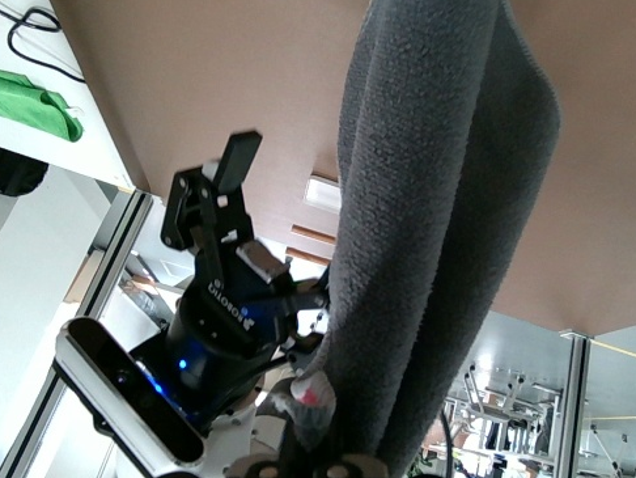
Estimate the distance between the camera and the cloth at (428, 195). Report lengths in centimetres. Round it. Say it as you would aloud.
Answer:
Fourteen centimetres
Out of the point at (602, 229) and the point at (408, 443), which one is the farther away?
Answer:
The point at (602, 229)
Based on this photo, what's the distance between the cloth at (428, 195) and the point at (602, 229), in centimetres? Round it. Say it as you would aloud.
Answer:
Seventy-six centimetres
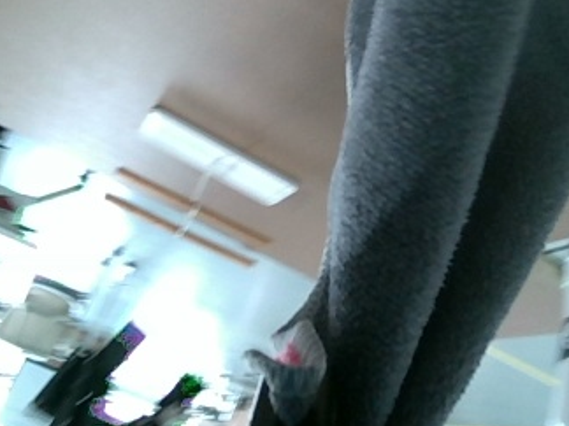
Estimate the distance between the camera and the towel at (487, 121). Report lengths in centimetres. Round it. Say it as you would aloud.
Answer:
Fourteen centimetres
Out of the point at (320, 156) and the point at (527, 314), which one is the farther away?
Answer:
The point at (527, 314)
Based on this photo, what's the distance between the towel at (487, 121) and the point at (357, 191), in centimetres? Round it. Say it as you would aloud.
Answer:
Three centimetres
